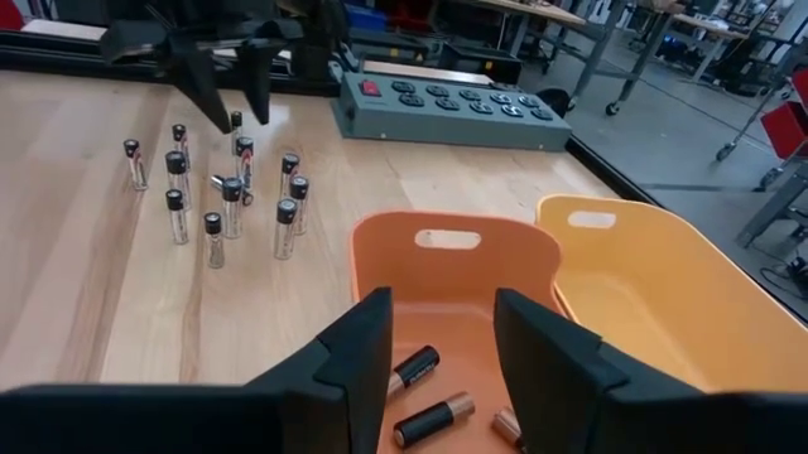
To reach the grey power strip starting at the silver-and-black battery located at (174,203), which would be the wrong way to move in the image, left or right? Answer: left
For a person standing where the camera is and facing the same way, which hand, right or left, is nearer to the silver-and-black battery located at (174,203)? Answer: left
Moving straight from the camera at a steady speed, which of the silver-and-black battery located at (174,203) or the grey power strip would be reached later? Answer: the grey power strip
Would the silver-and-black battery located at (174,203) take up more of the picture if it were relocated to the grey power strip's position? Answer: no
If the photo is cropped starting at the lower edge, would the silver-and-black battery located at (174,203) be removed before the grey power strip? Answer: yes
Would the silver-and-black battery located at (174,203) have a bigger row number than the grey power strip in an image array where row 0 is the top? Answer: yes
